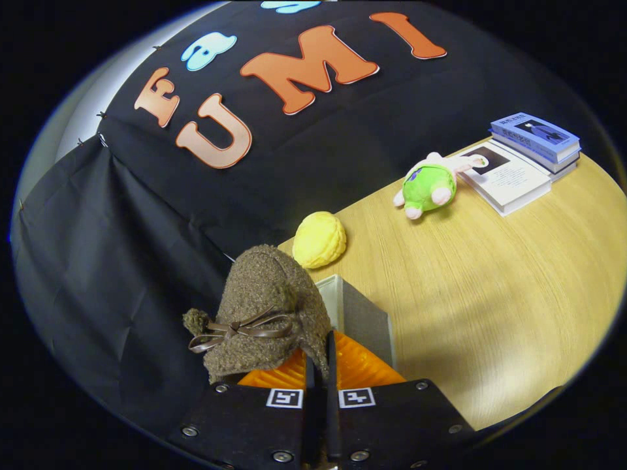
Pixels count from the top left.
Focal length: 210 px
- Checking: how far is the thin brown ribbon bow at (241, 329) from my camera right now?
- about 10.8 centimeters
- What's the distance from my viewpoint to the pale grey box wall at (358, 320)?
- about 24.6 centimeters
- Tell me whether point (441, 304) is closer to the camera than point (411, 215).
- yep
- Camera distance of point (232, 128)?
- about 62.3 centimeters
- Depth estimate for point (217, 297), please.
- about 80.5 centimeters
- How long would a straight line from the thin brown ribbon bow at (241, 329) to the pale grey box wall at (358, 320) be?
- about 18.0 centimeters
